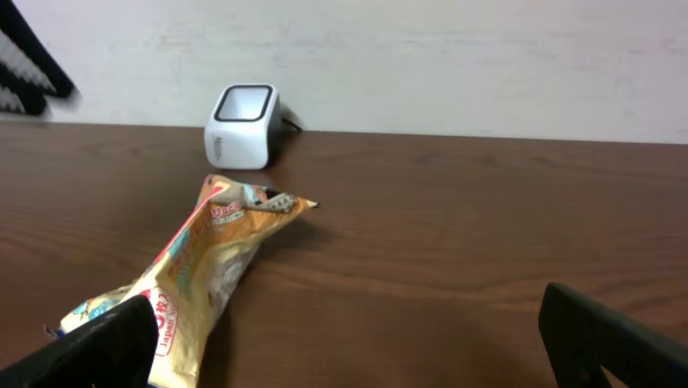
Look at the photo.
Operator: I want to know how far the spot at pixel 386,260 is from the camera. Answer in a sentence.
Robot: It's about 0.353 m away.
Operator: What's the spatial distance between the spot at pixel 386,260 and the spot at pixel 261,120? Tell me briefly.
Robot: About 0.257 m apart.
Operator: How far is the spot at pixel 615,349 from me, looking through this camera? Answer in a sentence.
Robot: The depth is 0.072 m.
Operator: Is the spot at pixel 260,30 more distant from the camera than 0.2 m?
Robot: Yep.
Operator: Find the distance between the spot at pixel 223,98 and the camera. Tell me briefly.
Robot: 0.528 m.
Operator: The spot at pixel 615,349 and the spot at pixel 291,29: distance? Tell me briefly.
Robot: Roughly 0.555 m in a straight line.
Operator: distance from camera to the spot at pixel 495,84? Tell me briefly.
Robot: 0.531 m.
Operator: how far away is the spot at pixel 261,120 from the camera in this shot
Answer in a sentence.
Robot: I'd say 0.490 m.
